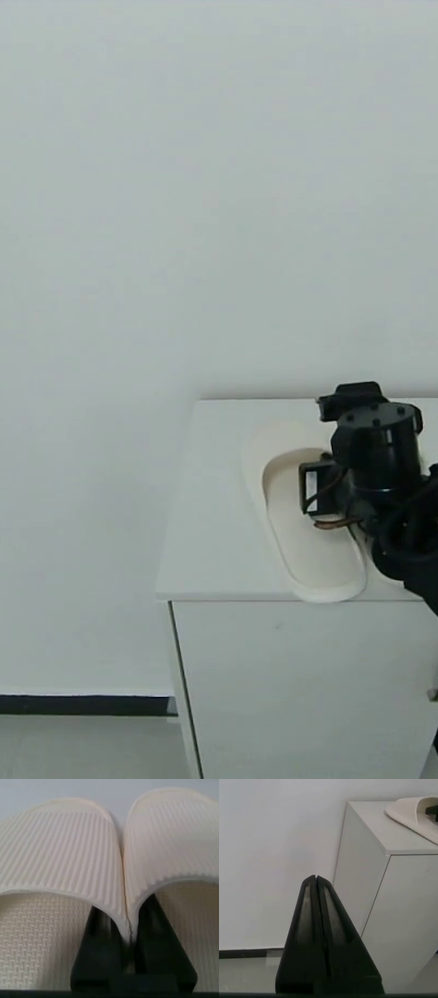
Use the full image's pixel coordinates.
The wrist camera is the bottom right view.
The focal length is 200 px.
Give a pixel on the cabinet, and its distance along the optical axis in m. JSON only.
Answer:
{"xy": [411, 900], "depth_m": 0.392}

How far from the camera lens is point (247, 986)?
723mm

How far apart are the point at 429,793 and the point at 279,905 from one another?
0.532 metres

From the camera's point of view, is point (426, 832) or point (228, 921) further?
point (228, 921)

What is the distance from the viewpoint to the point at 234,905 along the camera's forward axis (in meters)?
0.617

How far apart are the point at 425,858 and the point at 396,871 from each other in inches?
1.86

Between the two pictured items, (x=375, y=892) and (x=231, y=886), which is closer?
(x=375, y=892)

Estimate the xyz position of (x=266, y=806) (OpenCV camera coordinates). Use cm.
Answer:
(-15.1, -20.0, 46.4)

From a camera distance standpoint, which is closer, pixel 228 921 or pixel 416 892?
pixel 416 892

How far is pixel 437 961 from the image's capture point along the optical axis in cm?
83.0

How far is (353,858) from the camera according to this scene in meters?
0.450

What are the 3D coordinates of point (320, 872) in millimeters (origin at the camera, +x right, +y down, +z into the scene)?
(-26, -47, 608)

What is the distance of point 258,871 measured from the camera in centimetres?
56.0

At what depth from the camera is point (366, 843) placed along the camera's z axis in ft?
1.241

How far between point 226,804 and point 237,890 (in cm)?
25.4

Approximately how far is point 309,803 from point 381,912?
0.310 metres

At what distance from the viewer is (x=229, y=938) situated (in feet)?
2.327

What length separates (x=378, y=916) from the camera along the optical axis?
0.403 metres
